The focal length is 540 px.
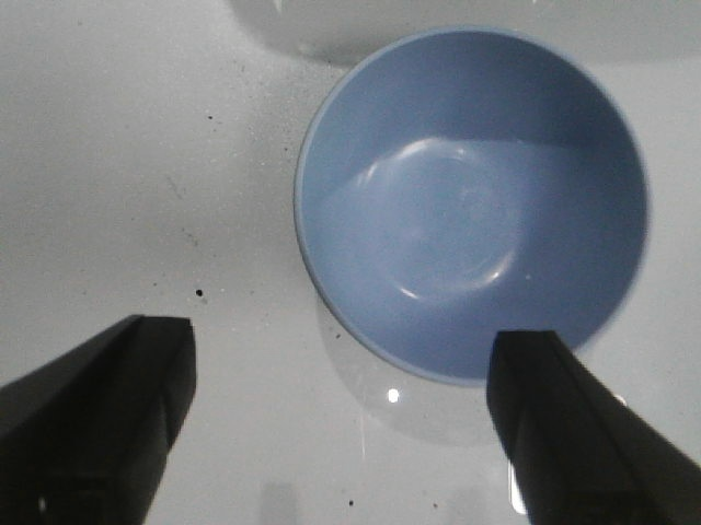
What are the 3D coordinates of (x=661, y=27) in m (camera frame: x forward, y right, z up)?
(0.273, 0.156, 0.106)

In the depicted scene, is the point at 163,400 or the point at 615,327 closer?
the point at 163,400

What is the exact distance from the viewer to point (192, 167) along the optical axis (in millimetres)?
257

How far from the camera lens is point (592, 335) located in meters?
0.20

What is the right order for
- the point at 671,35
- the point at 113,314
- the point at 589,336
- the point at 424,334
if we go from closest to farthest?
the point at 589,336 < the point at 424,334 < the point at 113,314 < the point at 671,35

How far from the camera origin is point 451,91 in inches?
9.30

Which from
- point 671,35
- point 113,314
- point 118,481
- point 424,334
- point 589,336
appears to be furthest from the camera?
point 671,35

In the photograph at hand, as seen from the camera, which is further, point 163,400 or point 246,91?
point 246,91

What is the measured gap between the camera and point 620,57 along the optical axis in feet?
0.89

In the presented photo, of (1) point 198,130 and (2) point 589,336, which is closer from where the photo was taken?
(2) point 589,336

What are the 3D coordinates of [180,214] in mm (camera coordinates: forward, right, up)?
(255, -81, 11)

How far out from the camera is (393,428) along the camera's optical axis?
9.79 inches

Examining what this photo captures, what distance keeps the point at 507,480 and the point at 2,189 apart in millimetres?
271

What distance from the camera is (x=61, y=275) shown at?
0.25 m

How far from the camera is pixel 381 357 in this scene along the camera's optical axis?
7.68 inches

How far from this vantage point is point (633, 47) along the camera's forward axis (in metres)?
0.27

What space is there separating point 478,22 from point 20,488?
268 millimetres

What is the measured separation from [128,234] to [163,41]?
0.315ft

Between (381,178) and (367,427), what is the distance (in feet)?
0.38

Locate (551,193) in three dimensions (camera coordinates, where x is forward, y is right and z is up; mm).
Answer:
(242, 90, 20)

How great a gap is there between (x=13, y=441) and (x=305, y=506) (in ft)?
0.66

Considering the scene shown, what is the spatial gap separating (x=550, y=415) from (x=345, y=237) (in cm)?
16.3

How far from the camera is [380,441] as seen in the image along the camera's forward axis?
0.25 meters
